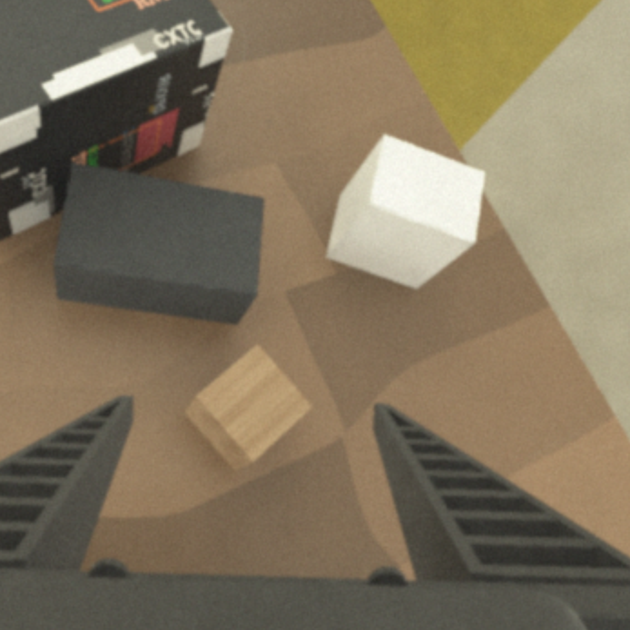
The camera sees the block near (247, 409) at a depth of 24.5 cm.
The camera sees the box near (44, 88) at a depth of 21.4 cm.
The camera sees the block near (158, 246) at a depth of 24.9 cm.
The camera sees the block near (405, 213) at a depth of 26.2 cm.
